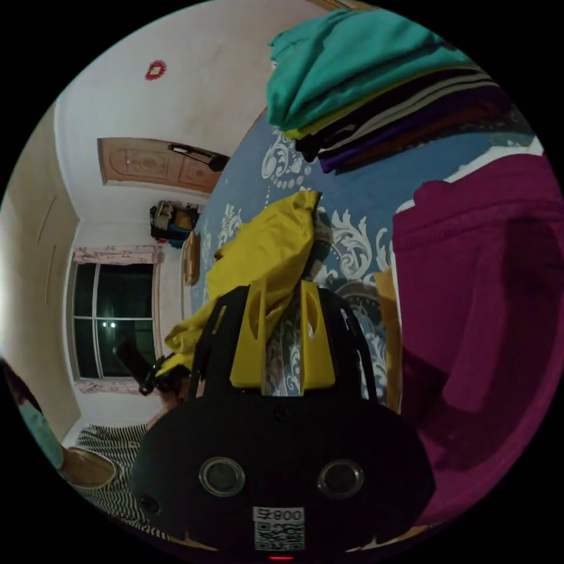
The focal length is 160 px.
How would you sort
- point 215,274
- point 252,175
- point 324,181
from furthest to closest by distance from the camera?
point 215,274 > point 252,175 > point 324,181

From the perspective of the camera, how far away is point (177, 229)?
3199 millimetres

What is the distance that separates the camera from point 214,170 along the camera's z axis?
7.737 ft

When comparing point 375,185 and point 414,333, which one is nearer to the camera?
point 414,333

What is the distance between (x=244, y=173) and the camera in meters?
0.605

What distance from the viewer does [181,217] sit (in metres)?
3.246

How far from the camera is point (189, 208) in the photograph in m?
3.344

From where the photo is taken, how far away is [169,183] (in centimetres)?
255.6

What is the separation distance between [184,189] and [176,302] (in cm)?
268.0

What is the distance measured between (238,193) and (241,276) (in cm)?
38.5

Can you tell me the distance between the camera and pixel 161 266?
3.554 metres

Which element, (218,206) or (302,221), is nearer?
(302,221)

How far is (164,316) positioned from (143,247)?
183.8cm

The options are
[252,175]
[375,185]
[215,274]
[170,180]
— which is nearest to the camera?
[375,185]

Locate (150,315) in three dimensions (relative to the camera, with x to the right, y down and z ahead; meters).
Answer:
(-3.421, 0.687, 3.367)

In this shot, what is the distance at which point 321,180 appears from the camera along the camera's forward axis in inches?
11.39

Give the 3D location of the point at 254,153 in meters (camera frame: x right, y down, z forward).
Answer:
(-0.123, -0.559, 0.541)

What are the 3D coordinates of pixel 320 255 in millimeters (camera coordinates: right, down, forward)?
(68, -61, 297)

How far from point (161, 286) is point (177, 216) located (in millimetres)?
1767

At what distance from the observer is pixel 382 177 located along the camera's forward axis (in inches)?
7.60

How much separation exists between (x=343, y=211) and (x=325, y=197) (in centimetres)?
5.7

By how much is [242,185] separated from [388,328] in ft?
2.326

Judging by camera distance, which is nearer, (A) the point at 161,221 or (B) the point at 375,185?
(B) the point at 375,185
